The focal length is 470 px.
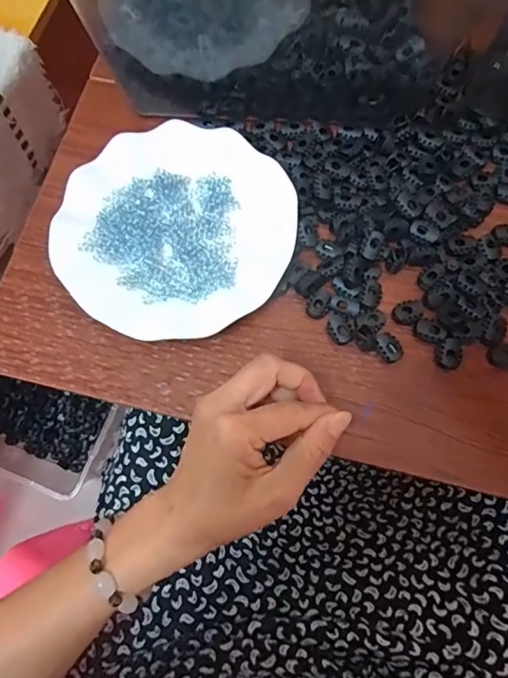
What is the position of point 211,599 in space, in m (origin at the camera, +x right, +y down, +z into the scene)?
(-0.037, 0.225, 0.416)

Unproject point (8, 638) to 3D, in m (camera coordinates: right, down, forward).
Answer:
(-0.146, 0.177, 0.279)

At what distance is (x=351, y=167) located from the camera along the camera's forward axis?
384 mm

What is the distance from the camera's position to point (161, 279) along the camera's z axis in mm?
360

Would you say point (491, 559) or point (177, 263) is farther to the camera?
point (491, 559)

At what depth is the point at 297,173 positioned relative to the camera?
1.272 ft

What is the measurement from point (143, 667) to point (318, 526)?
0.684ft

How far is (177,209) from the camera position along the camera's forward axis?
1.238 feet

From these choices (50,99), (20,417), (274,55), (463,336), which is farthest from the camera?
(20,417)

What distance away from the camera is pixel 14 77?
1.546 ft

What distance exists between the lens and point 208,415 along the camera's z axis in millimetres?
268

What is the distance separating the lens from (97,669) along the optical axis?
385mm

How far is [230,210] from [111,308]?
125 mm

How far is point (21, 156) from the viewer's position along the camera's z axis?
514 mm

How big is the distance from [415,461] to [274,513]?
4.84 inches

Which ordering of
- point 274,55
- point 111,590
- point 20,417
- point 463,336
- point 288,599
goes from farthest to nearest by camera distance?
1. point 20,417
2. point 288,599
3. point 274,55
4. point 463,336
5. point 111,590

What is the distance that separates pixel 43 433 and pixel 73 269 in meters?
0.575

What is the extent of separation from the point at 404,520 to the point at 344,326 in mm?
259

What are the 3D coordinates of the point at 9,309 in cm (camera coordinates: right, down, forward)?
(-19.7, -2.4, 36.6)

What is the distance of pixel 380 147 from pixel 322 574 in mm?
389

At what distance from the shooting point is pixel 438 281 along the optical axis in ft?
1.185

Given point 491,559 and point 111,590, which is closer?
point 111,590
